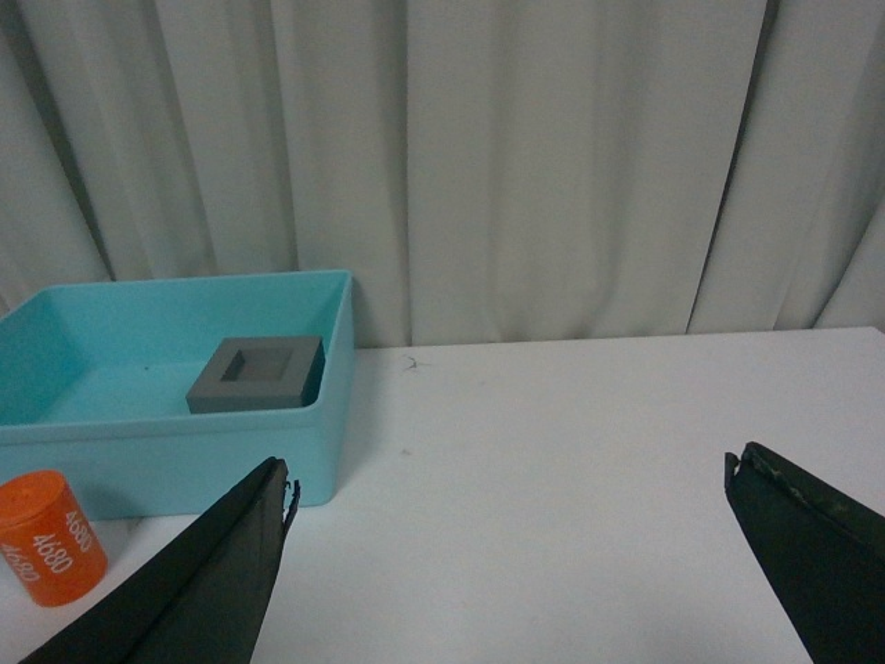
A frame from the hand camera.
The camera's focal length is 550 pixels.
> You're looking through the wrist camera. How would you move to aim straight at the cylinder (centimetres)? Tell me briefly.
Move 25.4 cm to the left and 21.3 cm down.
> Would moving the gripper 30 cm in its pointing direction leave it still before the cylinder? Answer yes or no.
no
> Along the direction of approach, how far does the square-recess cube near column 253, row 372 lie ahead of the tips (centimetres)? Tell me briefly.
Still 31.0 cm.
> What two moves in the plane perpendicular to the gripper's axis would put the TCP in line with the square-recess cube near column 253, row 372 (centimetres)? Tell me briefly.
Move 16.9 cm to the left and 18.7 cm down.
